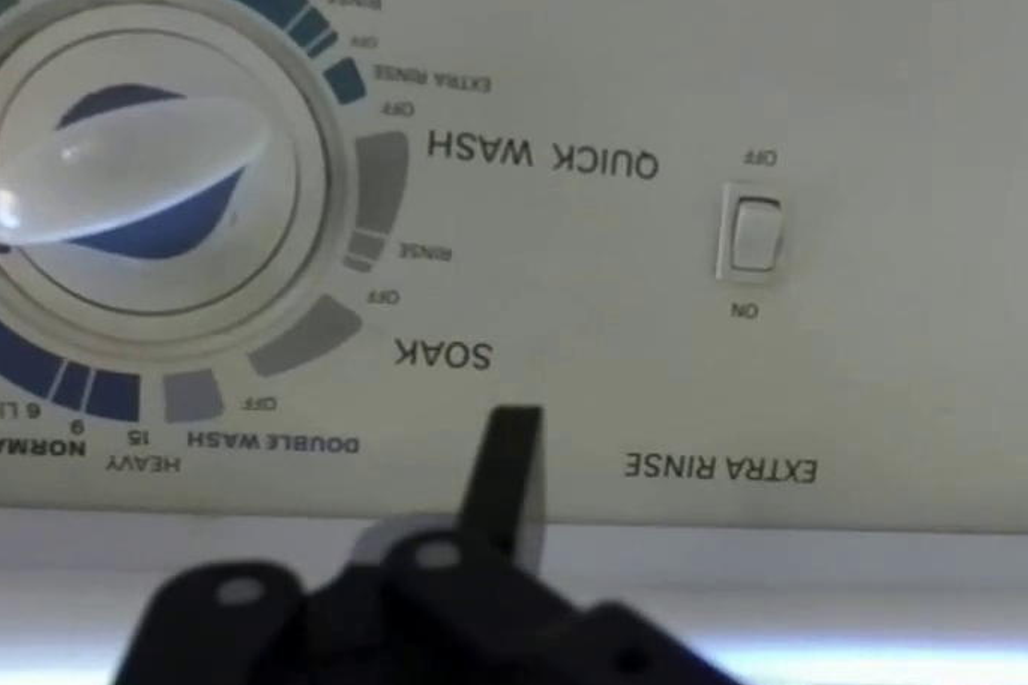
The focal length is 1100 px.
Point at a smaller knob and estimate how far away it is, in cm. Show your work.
Location: (143, 155)
Edge pixels: (104, 113), (136, 221)
Span in the image = sqrt((136 - 104)^2 + (221 - 113)^2) = 113 px
Physical span ≈ 1.8 cm
Distance from the camera = focal length * physical span / span in the image = 1100 * 1.8 / 113 = 17.5 cm
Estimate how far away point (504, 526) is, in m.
0.12
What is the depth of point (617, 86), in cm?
22.7
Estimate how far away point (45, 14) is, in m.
0.20
